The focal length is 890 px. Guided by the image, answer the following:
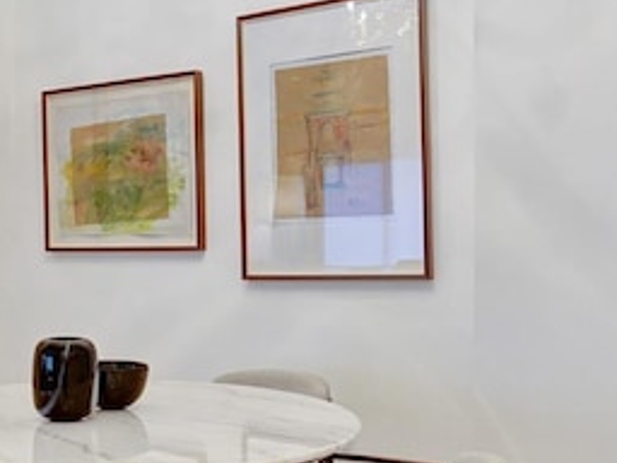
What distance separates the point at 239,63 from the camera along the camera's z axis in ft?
11.6

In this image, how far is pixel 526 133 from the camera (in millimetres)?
2839

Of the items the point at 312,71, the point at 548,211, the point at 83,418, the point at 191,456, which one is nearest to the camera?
the point at 191,456

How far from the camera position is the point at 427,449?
316 centimetres

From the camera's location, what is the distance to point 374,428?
3.26 m

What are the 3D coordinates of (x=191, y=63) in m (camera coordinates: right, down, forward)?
(-0.49, -0.69, 3.66)

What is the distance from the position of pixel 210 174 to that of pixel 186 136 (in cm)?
19

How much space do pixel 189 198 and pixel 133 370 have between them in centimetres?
158

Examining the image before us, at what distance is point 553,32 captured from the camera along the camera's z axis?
2.81m

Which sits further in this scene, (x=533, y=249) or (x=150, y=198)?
(x=150, y=198)

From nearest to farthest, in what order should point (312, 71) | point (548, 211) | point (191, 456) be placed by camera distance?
point (191, 456) < point (548, 211) < point (312, 71)

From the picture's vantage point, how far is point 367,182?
3282 mm

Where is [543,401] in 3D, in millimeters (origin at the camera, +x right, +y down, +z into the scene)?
(687, 513, 2814)

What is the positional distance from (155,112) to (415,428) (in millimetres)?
1656

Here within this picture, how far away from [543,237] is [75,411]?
5.00 ft

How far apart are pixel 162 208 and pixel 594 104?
174 centimetres

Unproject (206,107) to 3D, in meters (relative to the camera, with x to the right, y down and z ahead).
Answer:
(-0.43, -0.51, 3.63)

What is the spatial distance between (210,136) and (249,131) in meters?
0.20

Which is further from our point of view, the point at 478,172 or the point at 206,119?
the point at 206,119

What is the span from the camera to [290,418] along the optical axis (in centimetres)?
211

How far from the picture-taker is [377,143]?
3.26 meters

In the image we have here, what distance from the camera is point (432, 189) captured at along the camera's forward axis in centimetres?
319

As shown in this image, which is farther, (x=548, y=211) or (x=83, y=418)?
(x=548, y=211)
